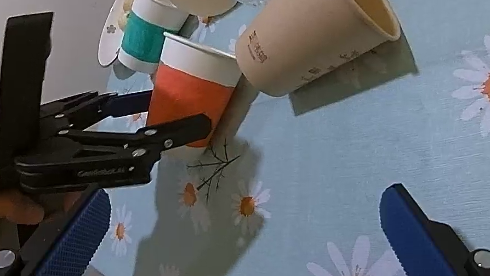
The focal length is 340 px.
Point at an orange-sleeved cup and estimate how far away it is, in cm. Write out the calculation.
Pixel: (196, 77)
Edge pixels: (153, 88), (223, 112)
Apparent size = √((223 - 153)² + (112 - 88)²) = 74 px
Actual size ≈ 5.8 cm
Depth = focal length · actual size / apparent size = 340 · 5.8 / 74 = 26.6 cm
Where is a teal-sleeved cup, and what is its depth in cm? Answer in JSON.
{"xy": [153, 15], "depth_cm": 35.8}
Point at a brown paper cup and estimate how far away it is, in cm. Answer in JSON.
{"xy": [330, 13], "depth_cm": 15.8}
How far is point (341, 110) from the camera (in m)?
0.202
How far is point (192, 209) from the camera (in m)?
0.280
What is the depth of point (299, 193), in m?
0.204
